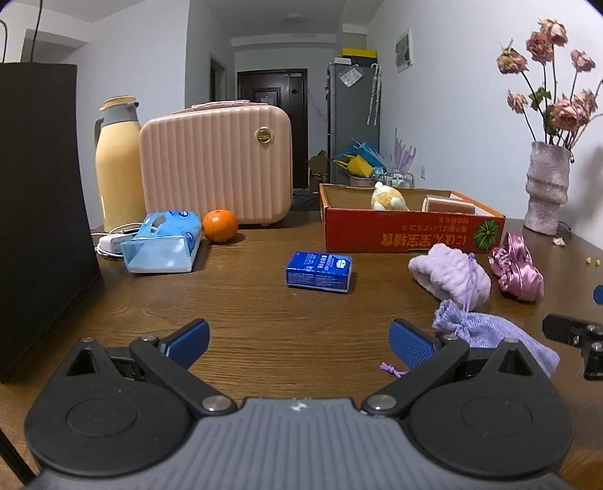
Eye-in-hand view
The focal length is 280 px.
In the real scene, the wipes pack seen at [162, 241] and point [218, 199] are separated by 0.188 m, point to point.
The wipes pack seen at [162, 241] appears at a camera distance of 0.349 m.
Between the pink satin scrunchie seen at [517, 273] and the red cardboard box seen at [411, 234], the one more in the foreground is the pink satin scrunchie.
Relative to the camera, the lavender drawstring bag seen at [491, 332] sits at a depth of 0.183 m.
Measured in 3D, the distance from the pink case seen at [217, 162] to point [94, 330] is 0.358 m.
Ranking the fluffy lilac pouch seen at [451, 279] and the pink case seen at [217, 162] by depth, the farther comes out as the pink case.
